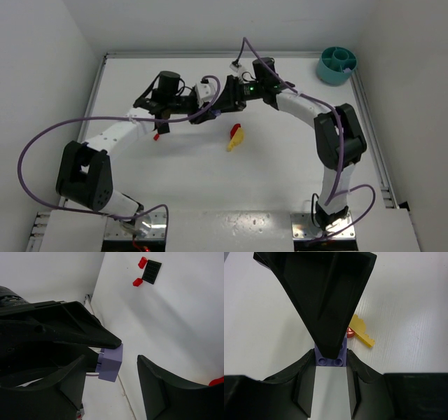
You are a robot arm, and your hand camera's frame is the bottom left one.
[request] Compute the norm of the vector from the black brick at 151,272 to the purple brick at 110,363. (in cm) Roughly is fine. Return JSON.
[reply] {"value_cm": 28}
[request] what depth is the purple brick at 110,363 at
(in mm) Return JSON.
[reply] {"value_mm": 136}
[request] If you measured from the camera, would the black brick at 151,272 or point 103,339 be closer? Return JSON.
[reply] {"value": "point 103,339"}
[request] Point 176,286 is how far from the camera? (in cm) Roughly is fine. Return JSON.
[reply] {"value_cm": 28}
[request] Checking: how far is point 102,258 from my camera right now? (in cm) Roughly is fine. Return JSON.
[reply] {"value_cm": 64}
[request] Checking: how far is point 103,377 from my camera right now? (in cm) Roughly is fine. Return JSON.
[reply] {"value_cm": 15}
